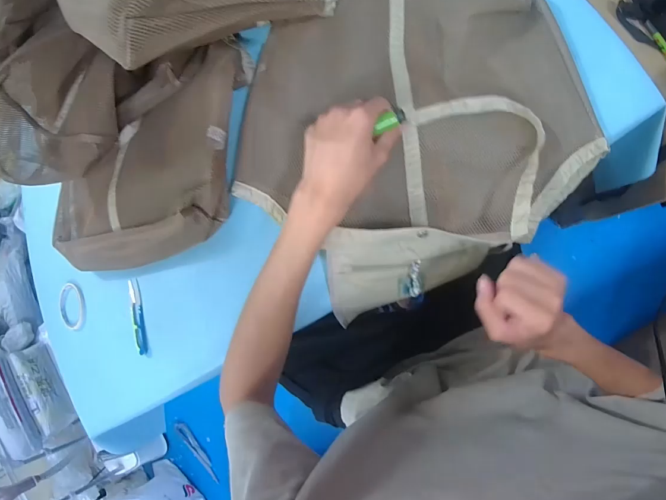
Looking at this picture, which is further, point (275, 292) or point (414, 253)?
point (414, 253)

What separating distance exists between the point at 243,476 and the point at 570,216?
3.326 ft

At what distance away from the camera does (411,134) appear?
42.8cm

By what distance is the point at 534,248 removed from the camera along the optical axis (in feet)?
3.555

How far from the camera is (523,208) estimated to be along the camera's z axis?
353mm

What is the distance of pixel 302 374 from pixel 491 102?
0.529 m

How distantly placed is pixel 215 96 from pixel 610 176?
2.417 ft

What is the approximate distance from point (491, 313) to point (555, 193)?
18.6 centimetres

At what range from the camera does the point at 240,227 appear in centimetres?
50.0

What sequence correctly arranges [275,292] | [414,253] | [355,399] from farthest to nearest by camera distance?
[355,399]
[414,253]
[275,292]

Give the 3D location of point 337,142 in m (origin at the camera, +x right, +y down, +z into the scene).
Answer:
(0.003, -0.110, 0.364)

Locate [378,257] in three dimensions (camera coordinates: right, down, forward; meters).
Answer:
(0.053, 0.008, 0.424)

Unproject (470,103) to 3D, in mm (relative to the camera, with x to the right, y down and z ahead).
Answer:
(161, -178, 392)

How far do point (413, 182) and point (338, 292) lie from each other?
0.538ft

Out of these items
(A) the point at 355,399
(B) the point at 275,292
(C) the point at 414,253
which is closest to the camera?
(B) the point at 275,292

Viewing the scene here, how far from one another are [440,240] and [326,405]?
0.369 meters

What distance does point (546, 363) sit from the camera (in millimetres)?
484

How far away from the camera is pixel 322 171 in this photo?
1.206 feet

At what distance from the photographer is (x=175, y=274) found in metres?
0.523

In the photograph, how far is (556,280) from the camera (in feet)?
1.023

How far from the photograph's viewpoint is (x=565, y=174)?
0.376 meters

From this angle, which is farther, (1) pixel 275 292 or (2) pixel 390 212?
(2) pixel 390 212
